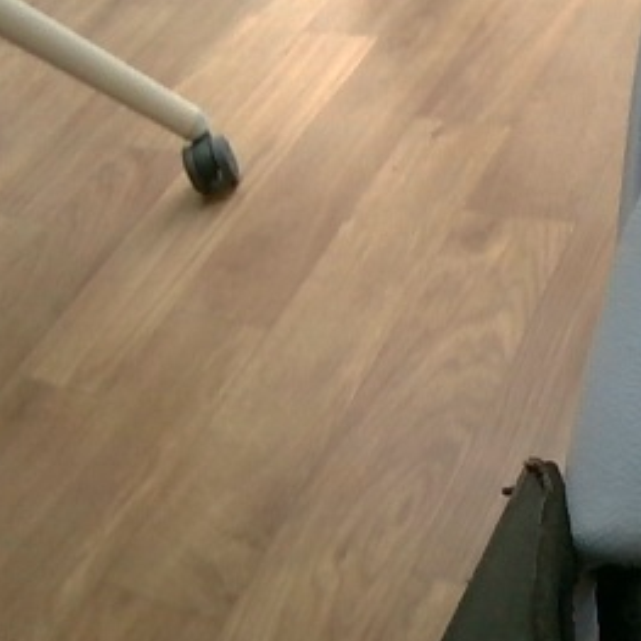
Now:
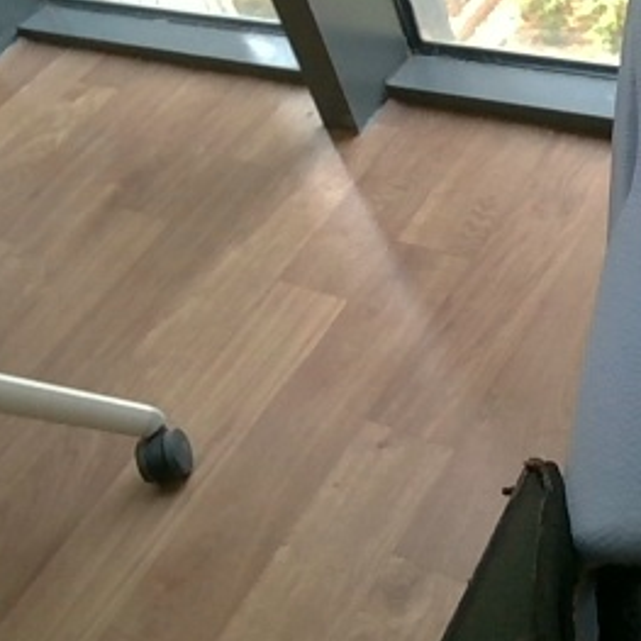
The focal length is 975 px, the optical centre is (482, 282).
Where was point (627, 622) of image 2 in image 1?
on the gripper
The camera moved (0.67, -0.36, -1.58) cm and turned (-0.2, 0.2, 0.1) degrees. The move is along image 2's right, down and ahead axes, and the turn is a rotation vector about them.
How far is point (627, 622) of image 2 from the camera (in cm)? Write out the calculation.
In image 1: it moves with the camera, so can't triangulate
Estimated depth ≈ 7.2 cm
